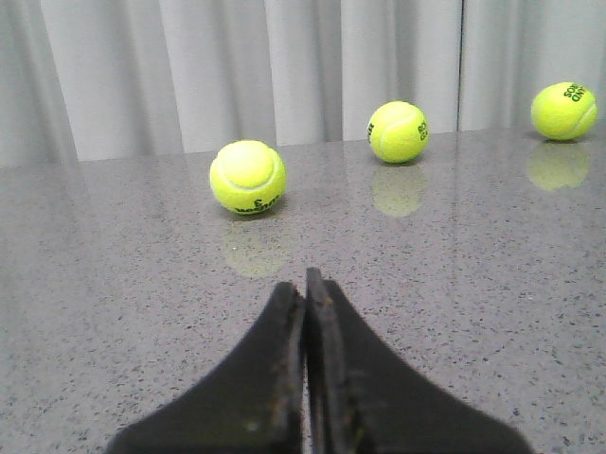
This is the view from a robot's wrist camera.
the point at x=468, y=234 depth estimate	34.9cm
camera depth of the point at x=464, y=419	6.2cm
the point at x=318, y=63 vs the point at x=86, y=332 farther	the point at x=318, y=63
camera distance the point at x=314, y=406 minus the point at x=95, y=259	-26.8cm
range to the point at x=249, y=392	6.9cm
